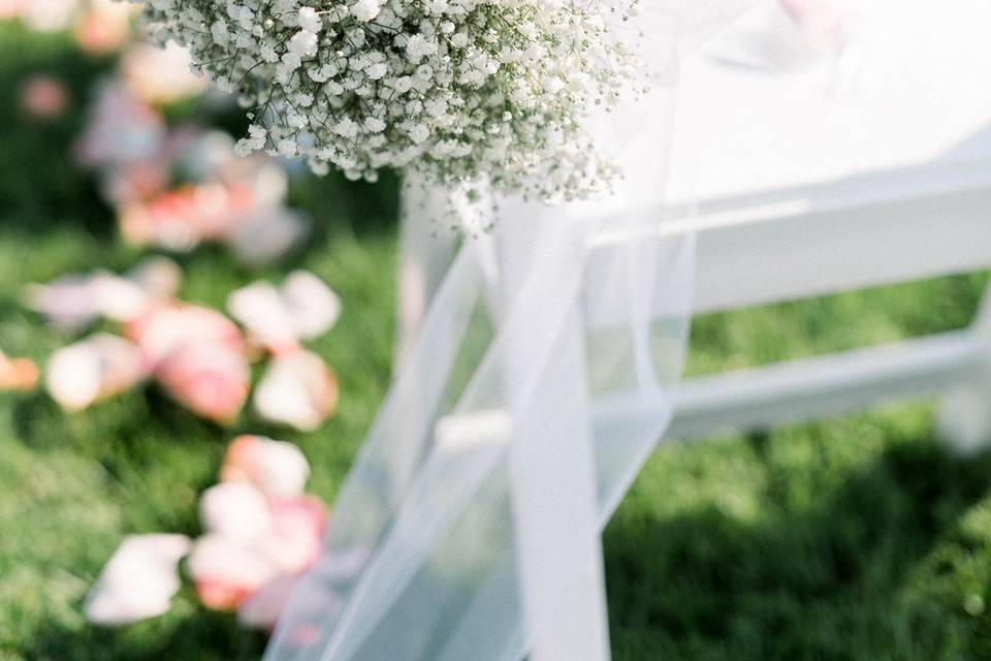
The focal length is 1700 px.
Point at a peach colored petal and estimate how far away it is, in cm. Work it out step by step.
Location: (182, 331)
Edge pixels: (126, 332), (238, 329)
Size in the image = sqrt((238 - 126)^2 + (332 - 329)^2) = 112 px
Actual size ≈ 6.0 cm
Depth = focal length * actual size / size in the image = 1700 * 6.0 / 112 = 91.1 cm
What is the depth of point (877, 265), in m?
0.64
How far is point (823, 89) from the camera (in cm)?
64.2
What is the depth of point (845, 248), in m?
0.64
